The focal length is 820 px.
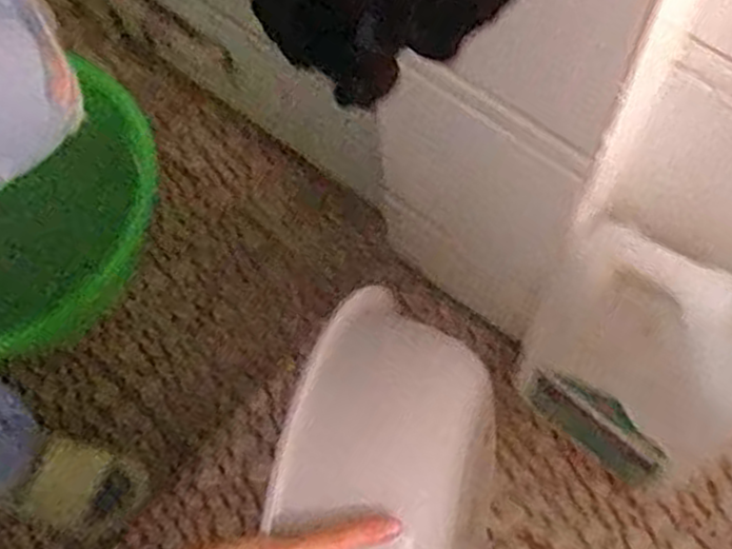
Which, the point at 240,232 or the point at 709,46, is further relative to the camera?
the point at 240,232

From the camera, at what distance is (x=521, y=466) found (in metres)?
1.032

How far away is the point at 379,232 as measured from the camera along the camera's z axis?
128.9 cm

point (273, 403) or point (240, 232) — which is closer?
point (273, 403)

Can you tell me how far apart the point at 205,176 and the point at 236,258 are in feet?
0.511

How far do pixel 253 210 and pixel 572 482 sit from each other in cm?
65.4

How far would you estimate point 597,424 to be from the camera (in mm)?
888

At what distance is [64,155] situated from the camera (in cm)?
128.8

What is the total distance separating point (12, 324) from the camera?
125.1 cm

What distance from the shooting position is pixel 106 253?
1.306 meters

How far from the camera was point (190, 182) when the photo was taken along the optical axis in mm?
1369

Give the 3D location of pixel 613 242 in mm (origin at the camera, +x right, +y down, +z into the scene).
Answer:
(237, -30, 776)

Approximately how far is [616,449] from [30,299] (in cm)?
87.0

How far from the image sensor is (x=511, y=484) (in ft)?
3.359

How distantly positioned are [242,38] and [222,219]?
0.322m

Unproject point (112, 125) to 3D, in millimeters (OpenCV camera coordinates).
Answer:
(-396, -233, 1303)

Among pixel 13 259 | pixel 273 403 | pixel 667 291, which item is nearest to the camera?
pixel 667 291

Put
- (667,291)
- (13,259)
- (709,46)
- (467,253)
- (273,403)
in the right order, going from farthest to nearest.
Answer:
1. (13,259)
2. (273,403)
3. (467,253)
4. (667,291)
5. (709,46)

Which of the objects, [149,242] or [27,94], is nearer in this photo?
[27,94]

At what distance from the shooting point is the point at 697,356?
770mm

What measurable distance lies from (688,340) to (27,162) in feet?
1.975

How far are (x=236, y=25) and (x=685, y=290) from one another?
0.699 metres

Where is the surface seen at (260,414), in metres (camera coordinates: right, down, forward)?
(-0.138, 0.184, 1.113)
